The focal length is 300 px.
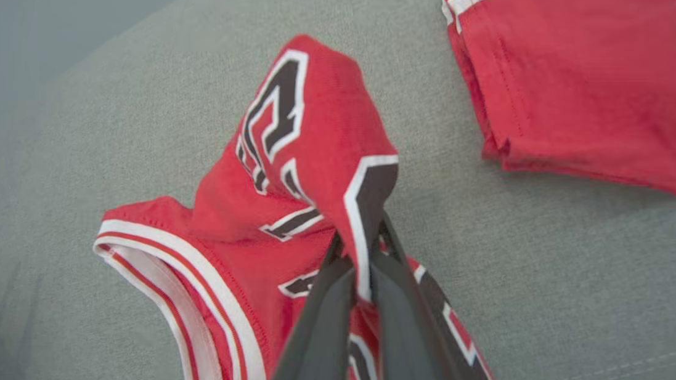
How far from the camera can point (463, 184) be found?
0.603 ft

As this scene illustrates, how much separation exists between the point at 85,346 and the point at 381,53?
33.8cm

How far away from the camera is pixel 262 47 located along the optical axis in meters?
0.271

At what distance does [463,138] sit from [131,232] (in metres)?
0.214

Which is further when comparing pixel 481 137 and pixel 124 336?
pixel 124 336

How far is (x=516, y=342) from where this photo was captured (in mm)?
162

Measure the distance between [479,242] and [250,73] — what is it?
226 millimetres

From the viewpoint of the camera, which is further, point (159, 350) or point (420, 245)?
point (159, 350)

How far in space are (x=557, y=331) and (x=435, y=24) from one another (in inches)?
8.52

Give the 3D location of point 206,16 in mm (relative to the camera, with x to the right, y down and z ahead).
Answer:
(-139, -184, 322)

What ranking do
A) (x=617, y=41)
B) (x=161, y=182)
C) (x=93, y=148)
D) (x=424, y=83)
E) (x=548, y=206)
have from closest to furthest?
(x=617, y=41), (x=548, y=206), (x=424, y=83), (x=161, y=182), (x=93, y=148)

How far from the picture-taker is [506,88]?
15.6 centimetres

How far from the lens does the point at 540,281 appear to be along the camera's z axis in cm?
16.2

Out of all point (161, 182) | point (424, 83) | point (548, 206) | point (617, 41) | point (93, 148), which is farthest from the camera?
point (93, 148)

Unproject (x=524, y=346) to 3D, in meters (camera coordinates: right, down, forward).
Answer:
(0.104, 0.088, 0.161)

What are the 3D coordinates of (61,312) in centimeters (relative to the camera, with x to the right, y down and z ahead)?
(-24.4, 10.8, 26.5)

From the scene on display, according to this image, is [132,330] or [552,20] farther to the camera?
[132,330]

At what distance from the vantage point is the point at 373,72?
0.734 feet

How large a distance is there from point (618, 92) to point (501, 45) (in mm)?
62

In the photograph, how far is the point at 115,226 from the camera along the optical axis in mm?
189

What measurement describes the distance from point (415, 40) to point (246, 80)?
14.3cm

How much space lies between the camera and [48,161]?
332 millimetres

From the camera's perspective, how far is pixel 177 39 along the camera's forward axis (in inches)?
12.76
